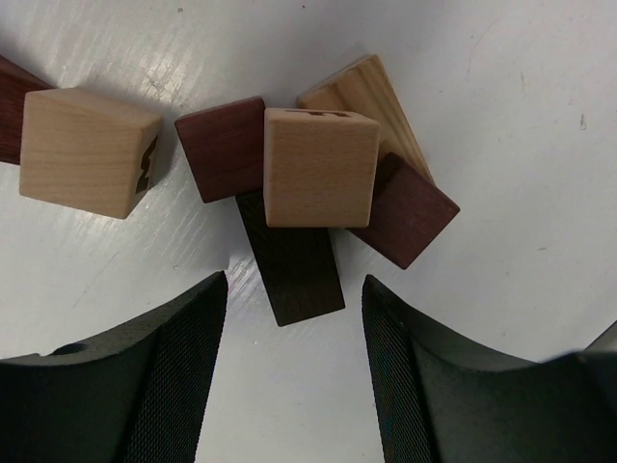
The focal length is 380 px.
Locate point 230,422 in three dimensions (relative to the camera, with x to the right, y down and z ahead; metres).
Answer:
(-0.039, 0.098, 0.194)

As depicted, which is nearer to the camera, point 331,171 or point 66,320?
point 331,171

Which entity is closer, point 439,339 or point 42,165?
point 439,339

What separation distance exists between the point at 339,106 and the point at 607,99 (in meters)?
0.115

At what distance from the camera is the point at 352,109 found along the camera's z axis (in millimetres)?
123

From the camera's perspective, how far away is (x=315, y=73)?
0.131 metres

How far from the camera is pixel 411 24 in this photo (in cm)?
12.9

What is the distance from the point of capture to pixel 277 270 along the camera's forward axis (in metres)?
0.146

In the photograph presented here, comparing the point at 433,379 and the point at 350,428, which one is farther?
the point at 350,428

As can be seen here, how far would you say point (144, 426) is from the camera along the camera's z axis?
7.7 centimetres

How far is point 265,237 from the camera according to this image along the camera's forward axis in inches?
5.47

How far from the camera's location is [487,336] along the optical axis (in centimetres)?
19.5

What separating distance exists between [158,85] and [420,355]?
0.378 feet

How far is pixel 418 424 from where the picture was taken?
73 mm

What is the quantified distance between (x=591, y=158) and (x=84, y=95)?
197 mm

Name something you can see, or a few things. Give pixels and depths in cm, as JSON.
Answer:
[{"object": "tan slab", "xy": [371, 96], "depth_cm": 12.4}, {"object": "tan cube", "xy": [318, 166], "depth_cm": 10.1}, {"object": "dark plank", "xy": [294, 256], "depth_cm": 14.4}]

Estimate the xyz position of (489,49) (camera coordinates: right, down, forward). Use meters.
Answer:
(0.066, -0.067, 0.136)

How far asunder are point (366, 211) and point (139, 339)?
0.218ft
